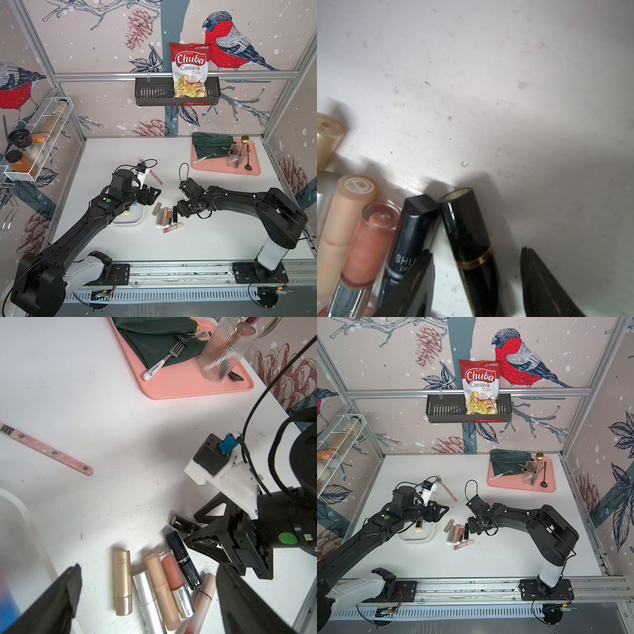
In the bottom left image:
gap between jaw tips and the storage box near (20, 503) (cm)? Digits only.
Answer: 14.0
